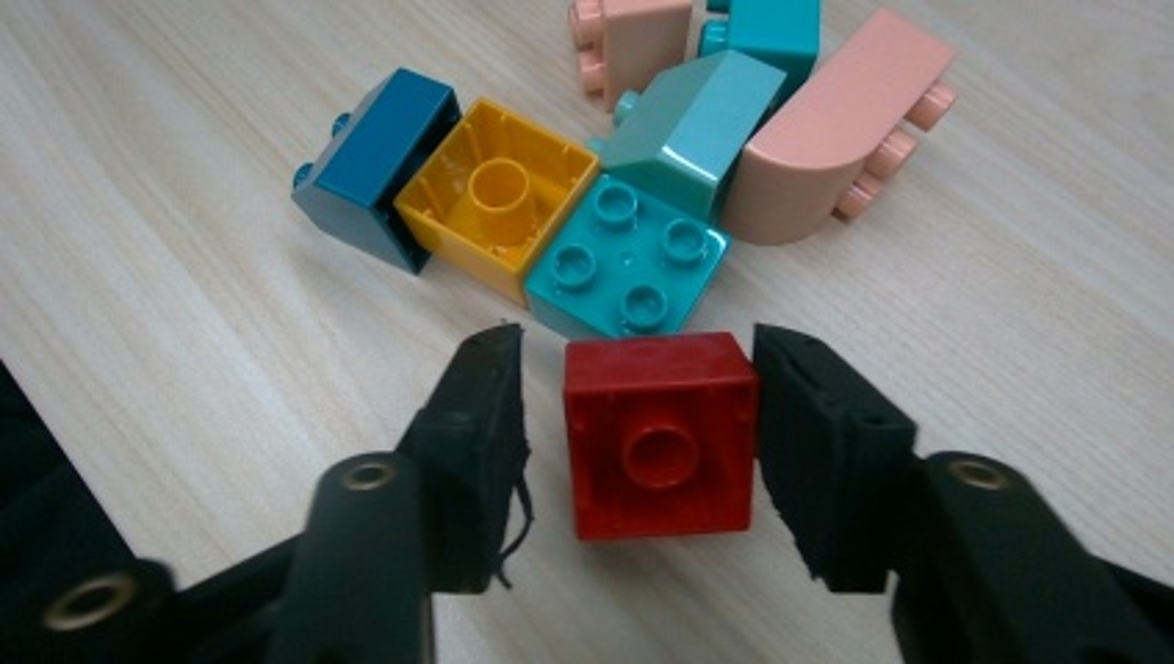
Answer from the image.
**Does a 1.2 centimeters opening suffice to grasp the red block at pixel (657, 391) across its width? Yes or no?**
no

